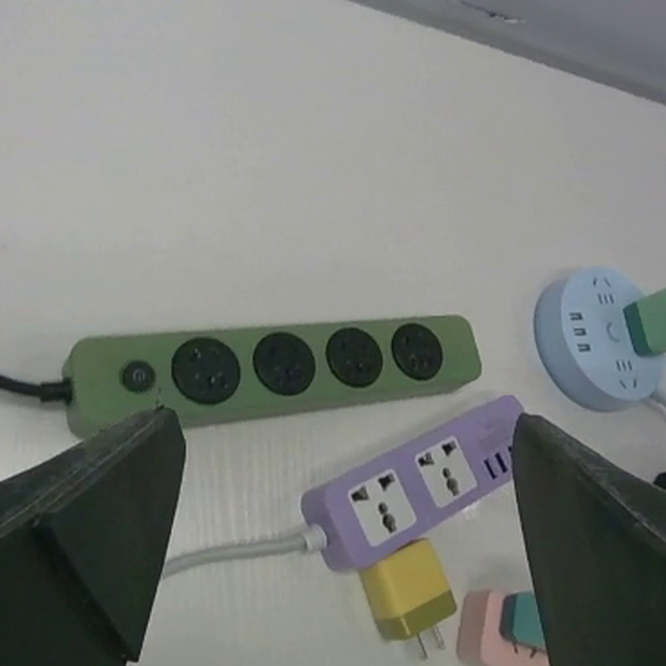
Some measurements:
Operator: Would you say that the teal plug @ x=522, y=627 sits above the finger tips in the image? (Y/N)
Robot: N.
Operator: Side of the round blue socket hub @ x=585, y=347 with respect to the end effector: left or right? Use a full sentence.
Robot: To line up with the round blue socket hub @ x=585, y=347, the gripper must shift right.
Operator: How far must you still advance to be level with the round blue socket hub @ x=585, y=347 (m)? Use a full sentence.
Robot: Moving straight along its axis, the tool tip reaches the level of the round blue socket hub @ x=585, y=347 after 0.240 meters.
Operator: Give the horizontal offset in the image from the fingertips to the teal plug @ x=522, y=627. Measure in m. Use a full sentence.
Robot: The arm's lateral step to align the jaws with the teal plug @ x=522, y=627 is 0.091 meters to the right.
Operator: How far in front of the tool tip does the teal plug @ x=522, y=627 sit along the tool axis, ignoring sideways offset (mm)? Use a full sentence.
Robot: Measured along the approach axis, the fingertips are short of the teal plug @ x=522, y=627 by 44 millimeters.
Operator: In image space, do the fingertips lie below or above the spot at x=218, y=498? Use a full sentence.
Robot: In the camera image, the fingertips are above the spot at x=218, y=498.
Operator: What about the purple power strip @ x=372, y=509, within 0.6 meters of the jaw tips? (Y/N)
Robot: Y
